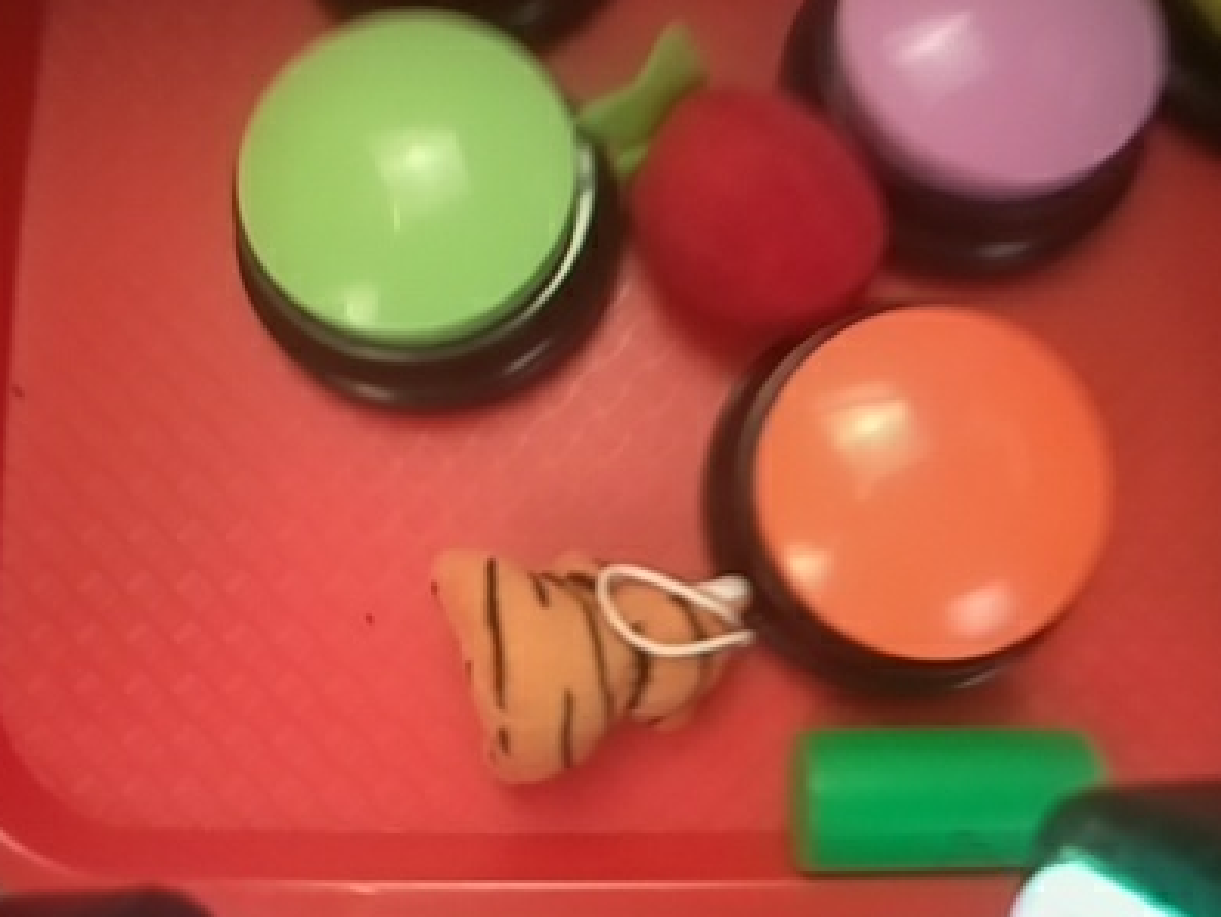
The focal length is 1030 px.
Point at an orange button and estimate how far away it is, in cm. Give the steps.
Position in the image: (934, 453)
Edges: (754, 483), (1107, 483)
Size in the image = 1107 - 754 = 353 px
Physical size: about 7.2 cm
Depth = focal length * physical size / size in the image = 1030 * 7.2 / 353 = 21.0 cm
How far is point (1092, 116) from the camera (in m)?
0.21
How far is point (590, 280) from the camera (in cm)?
22.7
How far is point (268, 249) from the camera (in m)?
0.21
